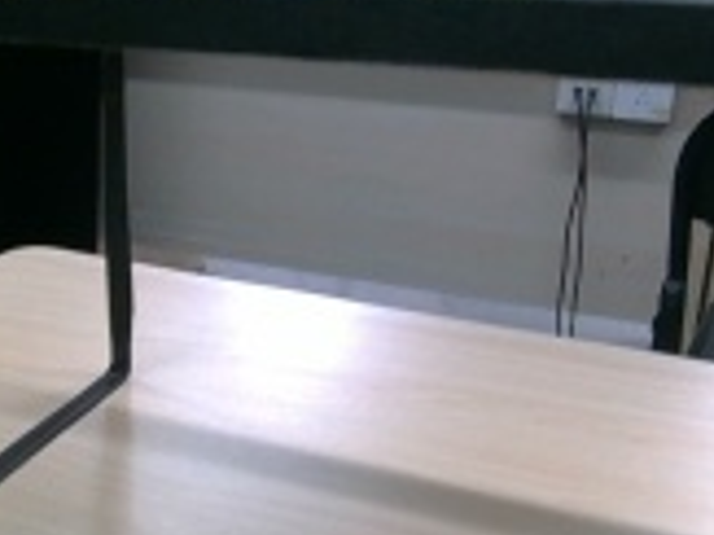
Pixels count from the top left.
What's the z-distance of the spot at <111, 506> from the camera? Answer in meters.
about 0.389 meters
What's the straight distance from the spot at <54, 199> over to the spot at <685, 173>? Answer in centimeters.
about 99.8 centimeters
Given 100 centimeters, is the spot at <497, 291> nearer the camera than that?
no
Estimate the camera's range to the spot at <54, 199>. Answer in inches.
about 60.1 inches
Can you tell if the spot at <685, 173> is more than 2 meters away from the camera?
no
